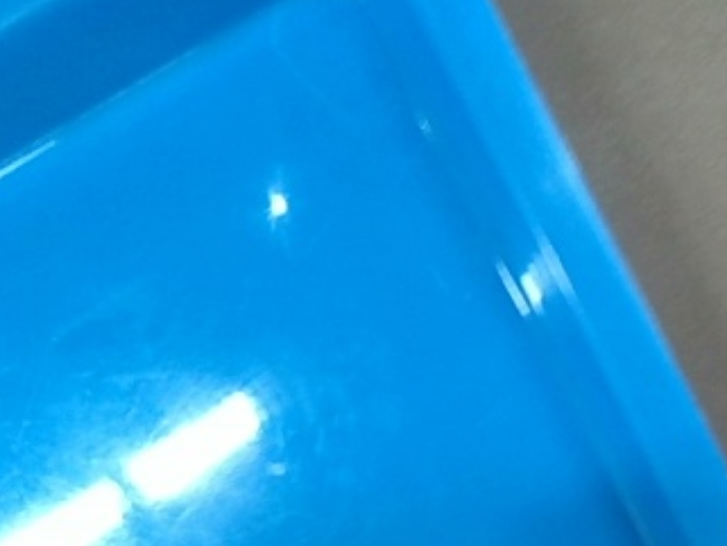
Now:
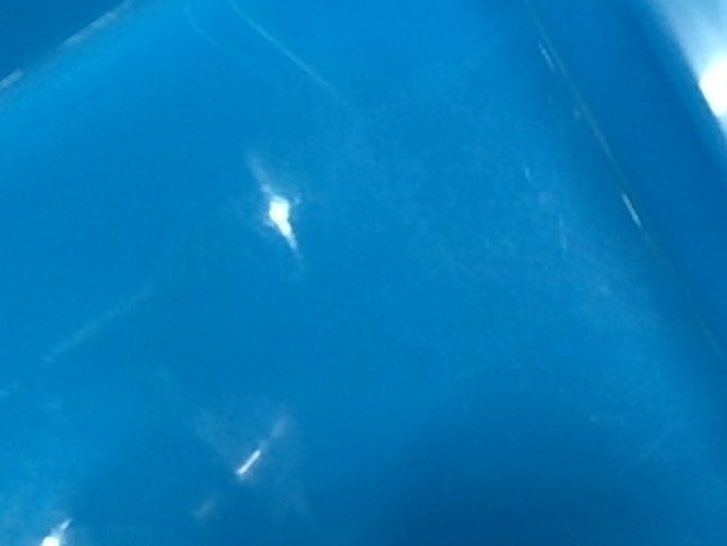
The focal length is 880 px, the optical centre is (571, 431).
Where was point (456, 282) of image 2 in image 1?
[360, 287]
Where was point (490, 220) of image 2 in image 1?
[384, 245]
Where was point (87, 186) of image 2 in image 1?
[100, 211]
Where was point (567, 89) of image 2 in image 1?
[440, 154]
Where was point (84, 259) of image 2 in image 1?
[97, 262]
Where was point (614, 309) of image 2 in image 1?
[471, 310]
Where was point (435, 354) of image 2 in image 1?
[345, 338]
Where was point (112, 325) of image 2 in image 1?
[115, 310]
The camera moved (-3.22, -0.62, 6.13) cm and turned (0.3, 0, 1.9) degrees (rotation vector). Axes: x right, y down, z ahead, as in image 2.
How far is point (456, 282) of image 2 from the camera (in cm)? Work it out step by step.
In image 1: (360, 287)
Lens distortion: small
With the camera's turn undone = (360, 287) rotated by (-0.3, 0, -1.9) degrees = (356, 299)
Disparity in x = 356 - 456 = -100 px
Pixels from centre = 356 - 571 = -215 px
Depth = (focal length * move right - pixels from centre * move ahead) / disparity = (880 * (-3.22) - (-215) * 6.13) / (-100) = (-2833.6 - (-1317.95)) / (-100) = -1515.65 / (-100) = 15.2 cm
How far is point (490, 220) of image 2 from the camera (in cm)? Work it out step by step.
In image 1: (384, 245)
Lens distortion: small
With the camera's turn undone = (384, 245) rotated by (-0.3, 0, -1.9) degrees = (378, 256)
Disparity in x = 378 - 490 = -112 px
Pixels from centre = 378 - 571 = -193 px
Depth = (focal length * move right - pixels from centre * move ahead) / disparity = (880 * (-3.22) - (-193) * 6.13) / (-112) = (-2833.6 - (-1183.09)) / (-112) = -1650.51 / (-112) = 14.7 cm
